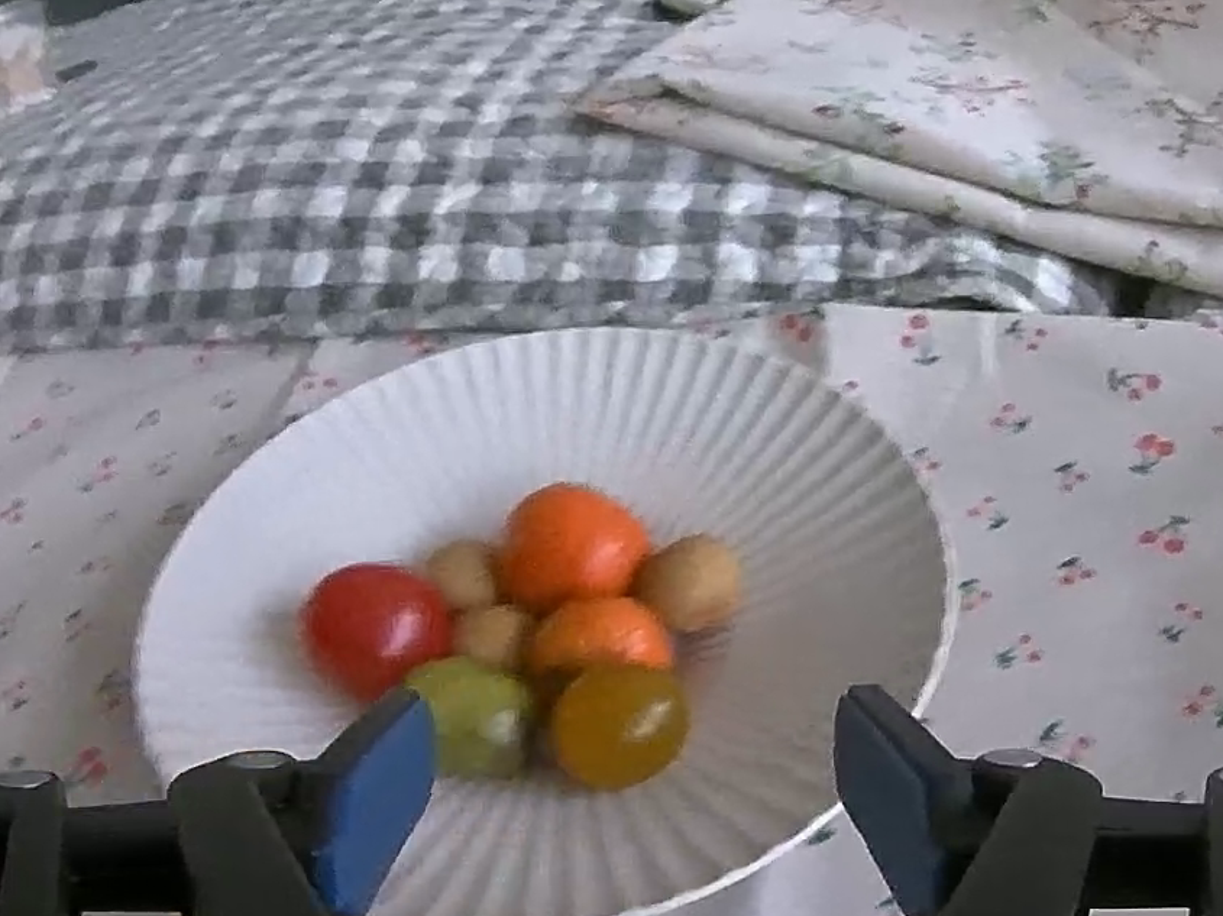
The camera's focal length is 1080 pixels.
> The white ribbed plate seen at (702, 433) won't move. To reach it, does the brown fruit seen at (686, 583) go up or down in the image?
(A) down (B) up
B
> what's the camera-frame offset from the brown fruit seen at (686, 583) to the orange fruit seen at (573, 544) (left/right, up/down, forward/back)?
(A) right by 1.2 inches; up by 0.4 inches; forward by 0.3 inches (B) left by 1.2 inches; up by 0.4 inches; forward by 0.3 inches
B
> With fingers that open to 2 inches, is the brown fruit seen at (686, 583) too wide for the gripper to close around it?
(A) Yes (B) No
B
